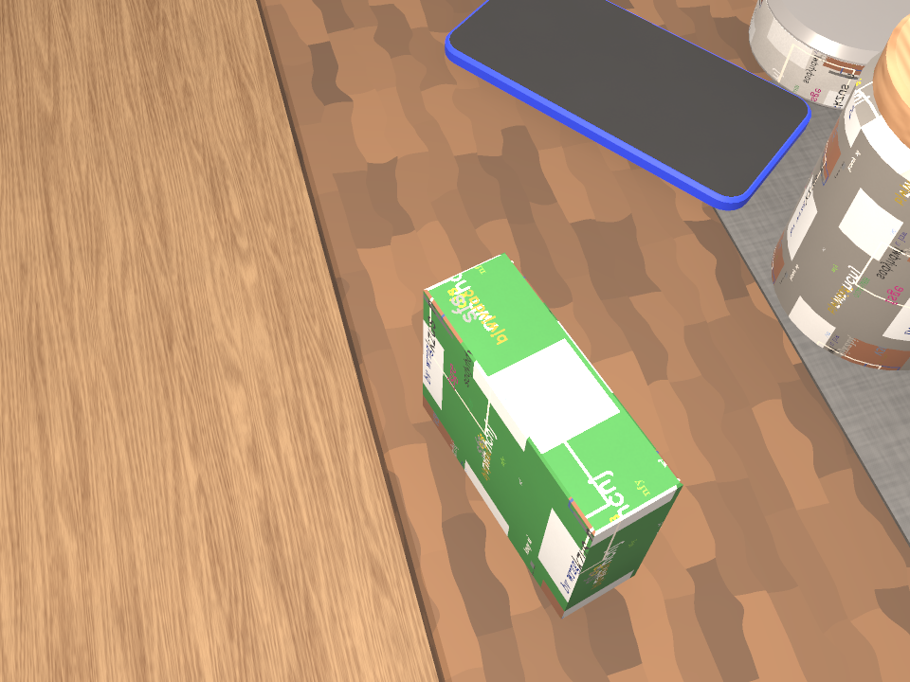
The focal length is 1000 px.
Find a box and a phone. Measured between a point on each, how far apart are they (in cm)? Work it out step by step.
Box: pixel (540, 434), depth: about 28.1 cm
Phone: pixel (635, 92), depth: about 44.8 cm
Offset in the image plane: about 14.8 cm
Depth offset = 44.8 - 28.1 = 16.7 cm
Total distance = sqrt(offset in the image plane^2 + depth offset^2) = sqrt(14.8^2 + 16.7^2) = 22.3 cm
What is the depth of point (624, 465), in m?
0.277
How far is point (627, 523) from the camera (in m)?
0.275
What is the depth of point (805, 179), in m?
0.434
